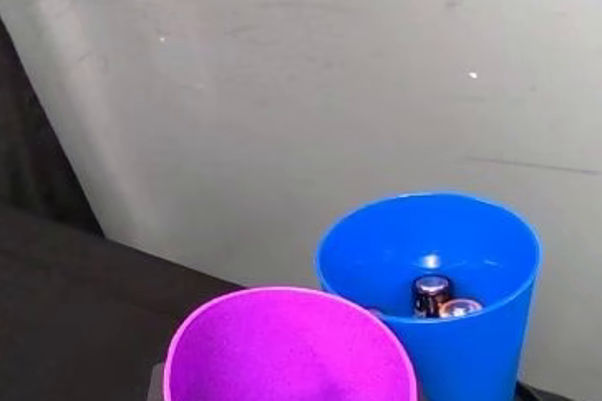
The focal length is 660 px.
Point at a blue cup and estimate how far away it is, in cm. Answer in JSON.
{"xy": [463, 237], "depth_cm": 22.0}
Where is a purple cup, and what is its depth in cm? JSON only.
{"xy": [291, 386], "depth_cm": 16.2}
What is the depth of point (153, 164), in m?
1.013
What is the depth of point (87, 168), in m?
1.147
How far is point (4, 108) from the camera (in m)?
0.940
